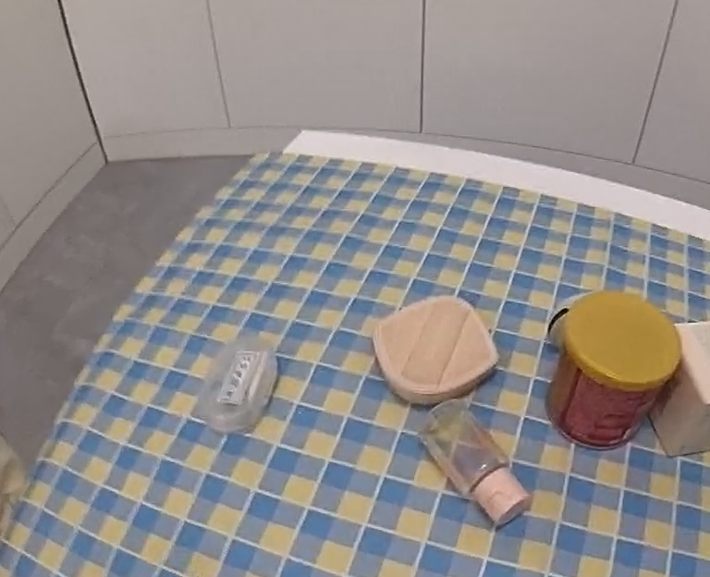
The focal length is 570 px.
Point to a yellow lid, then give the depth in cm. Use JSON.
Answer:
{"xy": [613, 381], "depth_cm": 22.1}

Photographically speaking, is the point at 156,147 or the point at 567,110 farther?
the point at 156,147

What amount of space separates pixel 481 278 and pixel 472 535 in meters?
0.170

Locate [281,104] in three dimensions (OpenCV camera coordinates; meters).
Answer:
(-0.182, -0.433, 1.279)

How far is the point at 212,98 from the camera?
4.278 feet

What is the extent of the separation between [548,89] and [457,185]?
2.586 feet

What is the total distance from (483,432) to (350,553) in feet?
0.276

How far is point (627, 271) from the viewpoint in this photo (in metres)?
0.353

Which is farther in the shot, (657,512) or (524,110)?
(524,110)

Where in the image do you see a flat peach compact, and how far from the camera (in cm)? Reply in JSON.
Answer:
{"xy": [434, 360], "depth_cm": 28.8}

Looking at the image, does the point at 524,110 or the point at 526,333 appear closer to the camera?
the point at 526,333

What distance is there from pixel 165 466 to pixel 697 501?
10.96 inches

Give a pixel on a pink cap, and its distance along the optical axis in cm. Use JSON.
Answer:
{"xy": [501, 496], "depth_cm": 22.6}

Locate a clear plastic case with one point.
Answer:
(240, 387)

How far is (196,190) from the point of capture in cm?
131.4

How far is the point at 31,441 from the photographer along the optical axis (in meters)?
0.871

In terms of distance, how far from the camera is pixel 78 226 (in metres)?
1.299

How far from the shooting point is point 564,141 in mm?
1145

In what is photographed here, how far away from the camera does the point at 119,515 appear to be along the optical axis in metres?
0.262

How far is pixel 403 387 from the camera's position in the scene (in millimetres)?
279

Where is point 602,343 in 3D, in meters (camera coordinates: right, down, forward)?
(0.109, 0.022, 0.233)
